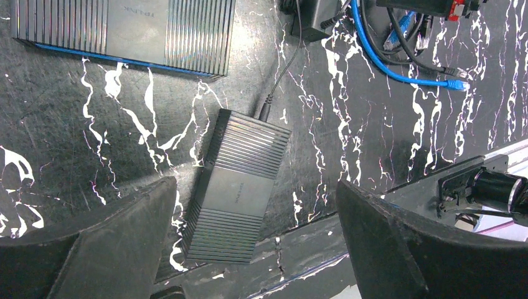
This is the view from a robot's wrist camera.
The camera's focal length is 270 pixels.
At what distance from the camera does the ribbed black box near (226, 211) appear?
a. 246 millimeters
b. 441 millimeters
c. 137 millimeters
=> a. 246 millimeters
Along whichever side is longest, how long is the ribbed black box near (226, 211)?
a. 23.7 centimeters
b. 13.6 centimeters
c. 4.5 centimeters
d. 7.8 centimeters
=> b. 13.6 centimeters
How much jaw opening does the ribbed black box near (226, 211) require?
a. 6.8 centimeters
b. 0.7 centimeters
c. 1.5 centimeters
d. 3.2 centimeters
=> a. 6.8 centimeters
